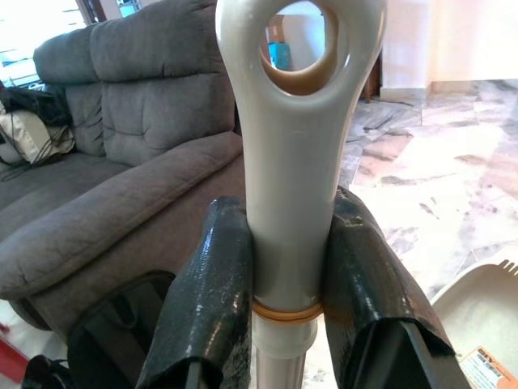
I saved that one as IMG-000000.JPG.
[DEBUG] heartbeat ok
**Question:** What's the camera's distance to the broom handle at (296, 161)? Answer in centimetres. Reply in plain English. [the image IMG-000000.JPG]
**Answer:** I'd say 6.4 cm.

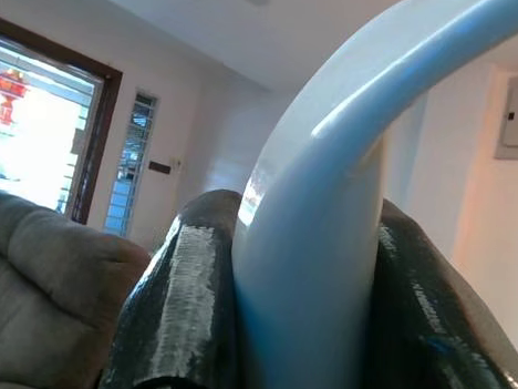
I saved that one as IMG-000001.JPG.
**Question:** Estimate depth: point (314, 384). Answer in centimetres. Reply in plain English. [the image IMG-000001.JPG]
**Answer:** About 6.5 cm.

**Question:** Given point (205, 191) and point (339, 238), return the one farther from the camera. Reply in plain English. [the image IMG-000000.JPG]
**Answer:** Point (205, 191).

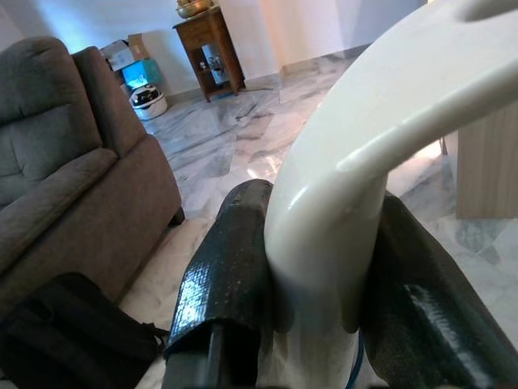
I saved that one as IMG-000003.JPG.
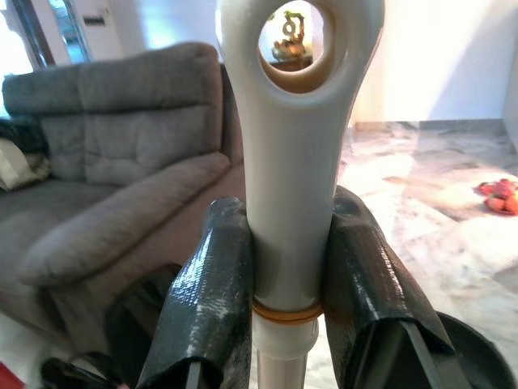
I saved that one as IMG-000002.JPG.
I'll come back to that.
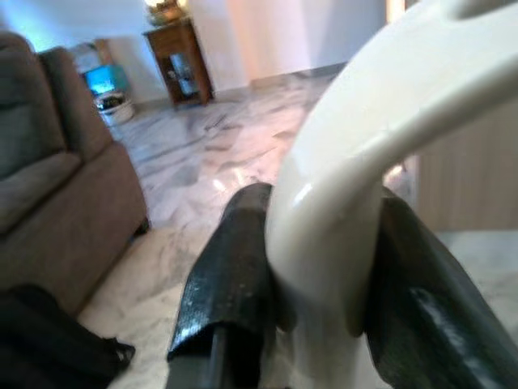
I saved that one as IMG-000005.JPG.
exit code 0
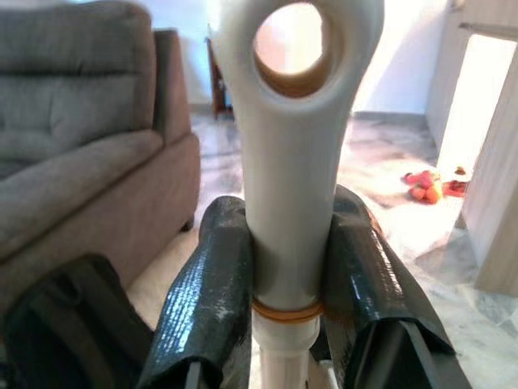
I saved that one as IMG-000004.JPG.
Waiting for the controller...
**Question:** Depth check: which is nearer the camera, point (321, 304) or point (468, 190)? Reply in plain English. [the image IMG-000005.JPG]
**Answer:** It looks like point (321, 304) is nearer.

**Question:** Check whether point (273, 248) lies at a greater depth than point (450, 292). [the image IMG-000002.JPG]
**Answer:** No.

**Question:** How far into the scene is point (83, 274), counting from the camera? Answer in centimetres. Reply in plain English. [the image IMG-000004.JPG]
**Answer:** 82.9 cm, roughly.

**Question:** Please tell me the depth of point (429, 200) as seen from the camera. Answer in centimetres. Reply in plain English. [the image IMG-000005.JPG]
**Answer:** Maybe 105.5 cm.

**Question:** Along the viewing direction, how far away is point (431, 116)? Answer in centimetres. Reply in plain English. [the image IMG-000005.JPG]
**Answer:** Around 7.1 cm.

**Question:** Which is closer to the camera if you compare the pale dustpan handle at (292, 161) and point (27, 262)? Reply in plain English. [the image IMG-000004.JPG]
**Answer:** The pale dustpan handle at (292, 161) is nearer.

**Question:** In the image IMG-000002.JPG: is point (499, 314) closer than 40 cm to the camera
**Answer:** No.

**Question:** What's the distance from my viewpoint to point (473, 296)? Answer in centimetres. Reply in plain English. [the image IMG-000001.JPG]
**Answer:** Close to 6.1 cm.

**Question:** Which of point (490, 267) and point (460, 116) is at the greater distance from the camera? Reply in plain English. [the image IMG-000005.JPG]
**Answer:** Point (490, 267) is further away.

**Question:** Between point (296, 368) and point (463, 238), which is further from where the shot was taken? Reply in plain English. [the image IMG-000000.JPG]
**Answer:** Probably point (463, 238).

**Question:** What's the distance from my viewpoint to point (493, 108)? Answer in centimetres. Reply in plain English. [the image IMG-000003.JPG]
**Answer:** 6.4 cm.

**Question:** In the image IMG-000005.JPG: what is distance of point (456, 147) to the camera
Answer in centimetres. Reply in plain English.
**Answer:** 93.0 cm or so.

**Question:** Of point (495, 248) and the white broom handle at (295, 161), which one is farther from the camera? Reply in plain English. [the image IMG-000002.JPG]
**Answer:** Point (495, 248) is deeper.

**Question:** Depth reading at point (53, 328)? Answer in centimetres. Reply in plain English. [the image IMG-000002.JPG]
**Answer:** It's about 96.2 cm away.

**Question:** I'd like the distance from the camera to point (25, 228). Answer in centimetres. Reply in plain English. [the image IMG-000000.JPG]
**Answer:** 76.5 cm from the camera.

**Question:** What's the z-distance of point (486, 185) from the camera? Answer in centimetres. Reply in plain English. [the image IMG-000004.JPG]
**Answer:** It's 118.1 cm away.

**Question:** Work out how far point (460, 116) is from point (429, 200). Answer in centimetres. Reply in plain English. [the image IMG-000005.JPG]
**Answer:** Roughly 110.7 cm.

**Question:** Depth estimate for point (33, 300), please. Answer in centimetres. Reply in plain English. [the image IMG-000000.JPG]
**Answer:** 67.9 cm.

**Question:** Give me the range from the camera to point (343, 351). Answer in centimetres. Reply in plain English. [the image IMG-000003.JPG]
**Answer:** Close to 7.8 cm.

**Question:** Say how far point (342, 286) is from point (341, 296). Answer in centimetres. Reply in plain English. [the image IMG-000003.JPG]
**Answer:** roughly 0.3 cm

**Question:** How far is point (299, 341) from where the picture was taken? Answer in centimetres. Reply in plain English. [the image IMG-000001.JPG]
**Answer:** I'd say 6.2 cm.

